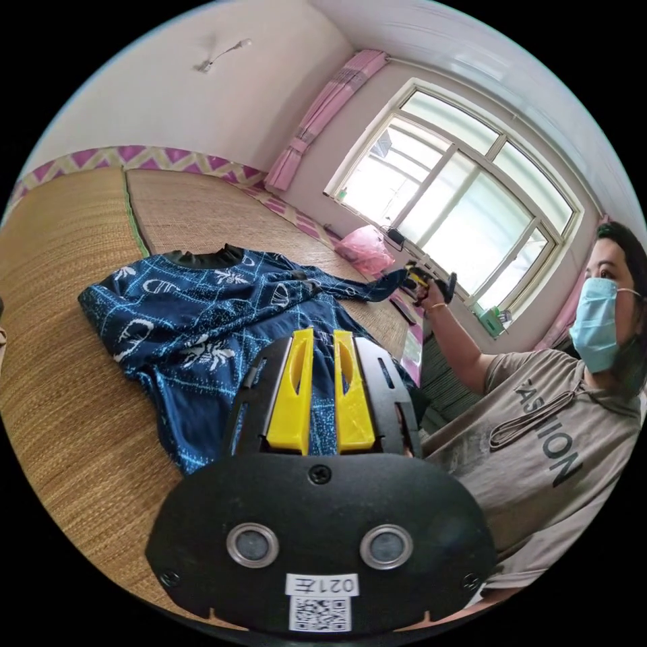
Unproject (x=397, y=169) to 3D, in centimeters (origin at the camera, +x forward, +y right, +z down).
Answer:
(122.3, 60.8, -137.6)

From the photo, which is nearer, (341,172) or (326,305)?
(326,305)

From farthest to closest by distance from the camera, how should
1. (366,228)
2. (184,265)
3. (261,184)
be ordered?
(261,184) > (366,228) > (184,265)

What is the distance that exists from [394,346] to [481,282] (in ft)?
4.554

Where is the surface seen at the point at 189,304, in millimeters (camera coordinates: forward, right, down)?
(268, -230, -41)

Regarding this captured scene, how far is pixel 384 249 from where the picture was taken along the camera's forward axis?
110.5 centimetres

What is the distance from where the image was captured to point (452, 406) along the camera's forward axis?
1.436 metres

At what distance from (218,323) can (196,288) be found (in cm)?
10.1

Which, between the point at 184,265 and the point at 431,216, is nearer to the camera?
the point at 184,265

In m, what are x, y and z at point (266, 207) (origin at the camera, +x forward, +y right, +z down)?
(1.051, -0.389, -0.786)

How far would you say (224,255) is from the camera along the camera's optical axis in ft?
1.378

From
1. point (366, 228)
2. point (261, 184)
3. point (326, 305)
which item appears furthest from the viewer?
point (261, 184)

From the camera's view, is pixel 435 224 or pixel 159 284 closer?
pixel 159 284

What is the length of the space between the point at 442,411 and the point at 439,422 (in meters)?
0.112

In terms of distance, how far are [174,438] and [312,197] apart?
6.153ft

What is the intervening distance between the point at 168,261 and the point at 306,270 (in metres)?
0.421

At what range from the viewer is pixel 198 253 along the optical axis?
1.263 ft

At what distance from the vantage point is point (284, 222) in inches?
38.49

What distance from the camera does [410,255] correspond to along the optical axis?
4.493 feet

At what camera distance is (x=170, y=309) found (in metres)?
0.235

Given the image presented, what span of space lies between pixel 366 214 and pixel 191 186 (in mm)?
1366

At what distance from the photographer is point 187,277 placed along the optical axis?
0.308 m

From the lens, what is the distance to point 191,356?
215 mm
